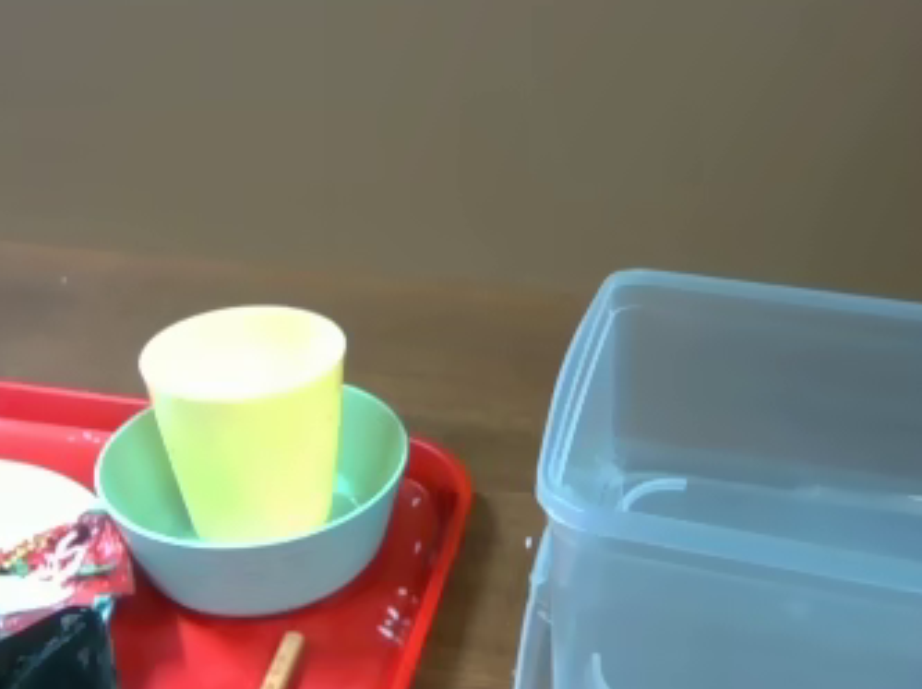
The correct sideways move for the gripper to avoid the green bowl seen at [225, 576] is to the right.
Toward the cup, the green bowl seen at [225, 576] must move in the image in this vertical direction: up.
The correct sideways move for the gripper to avoid the cup is to the right.
